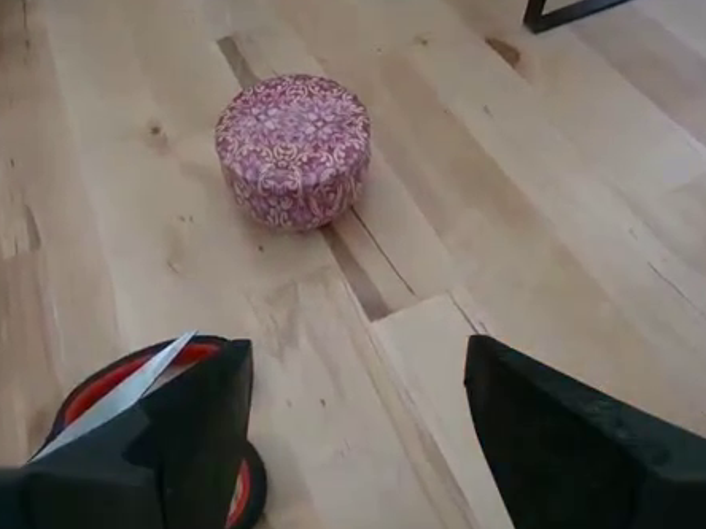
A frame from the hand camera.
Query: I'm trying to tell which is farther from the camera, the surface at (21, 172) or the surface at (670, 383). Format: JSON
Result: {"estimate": "surface at (21, 172)"}
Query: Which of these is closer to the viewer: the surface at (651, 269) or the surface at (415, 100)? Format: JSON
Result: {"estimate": "surface at (651, 269)"}
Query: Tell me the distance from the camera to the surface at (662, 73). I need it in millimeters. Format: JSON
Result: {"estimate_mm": 272}
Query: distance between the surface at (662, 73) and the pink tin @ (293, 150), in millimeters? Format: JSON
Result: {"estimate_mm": 201}
